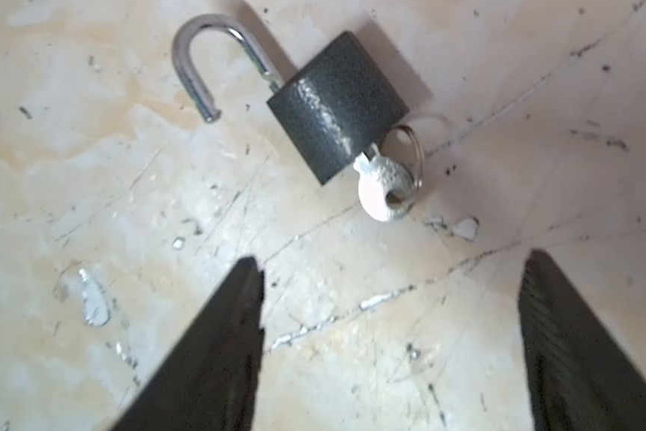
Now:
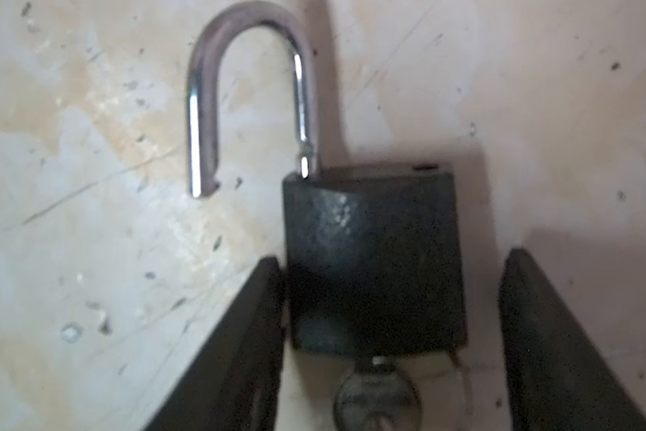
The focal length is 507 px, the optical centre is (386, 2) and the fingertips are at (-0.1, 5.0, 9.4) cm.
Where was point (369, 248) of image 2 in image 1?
[324, 99]
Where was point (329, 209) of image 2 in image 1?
[294, 94]
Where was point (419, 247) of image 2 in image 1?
[347, 79]
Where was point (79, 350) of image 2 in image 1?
[187, 251]
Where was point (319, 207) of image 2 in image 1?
[289, 97]
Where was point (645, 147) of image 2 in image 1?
out of view
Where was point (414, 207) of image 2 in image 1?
[333, 61]
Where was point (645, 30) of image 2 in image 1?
out of view
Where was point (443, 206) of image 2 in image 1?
[350, 50]
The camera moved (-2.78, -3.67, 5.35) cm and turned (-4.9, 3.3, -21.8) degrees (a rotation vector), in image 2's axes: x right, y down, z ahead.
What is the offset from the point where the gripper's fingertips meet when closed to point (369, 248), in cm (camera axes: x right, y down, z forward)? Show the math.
In image 1: (324, 99)
Lens distortion: small
Without the rotation = (324, 99) rotated by (4.9, -3.3, 21.8) degrees = (272, 21)
Shift in y = 21 − 248 = -227 px
Pixels from centre = 21 − 2 = 19 px
Depth = (focal length × move down − pixels from centre × move ahead) ÷ shift = (507 × (-3.67) − 19 × 5.35) ÷ (-227) = (-1860.69 − 101.65) ÷ (-227) = -1962.34 ÷ (-227) = 8.6 cm
Right of the camera ≈ -0.3 cm
Down from the camera ≈ 3.9 cm
From the fingertips = (right, down, depth) − fingertips = (-0.3, 3.9, 8.6) − (-0.1, 5.0, 9.4) = (-0.2, -1.1, -0.8) cm
Between the fingers? maybe
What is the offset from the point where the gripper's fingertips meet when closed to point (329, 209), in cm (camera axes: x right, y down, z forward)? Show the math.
In image 1: (294, 94)
Lens distortion: small
Without the rotation = (294, 94) rotated by (4.9, -3.3, 21.8) degrees = (245, 6)
Shift in y = 6 − 209 = -203 px
Pixels from centre = 6 − 2 = 4 px
Depth = (focal length × move down − pixels from centre × move ahead) ÷ shift = (507 × (-3.67) − 4 × 5.35) ÷ (-203) = (-1860.69 − 21.4) ÷ (-203) = -1882.09 ÷ (-203) = 9.3 cm
Right of the camera ≈ -1.0 cm
Down from the camera ≈ 3.5 cm
From the fingertips = (right, down, depth) − fingertips = (-1.0, 3.5, 9.3) − (-0.1, 5.0, 9.4) = (-0.9, -1.5, -0.1) cm
Between the fingers? maybe
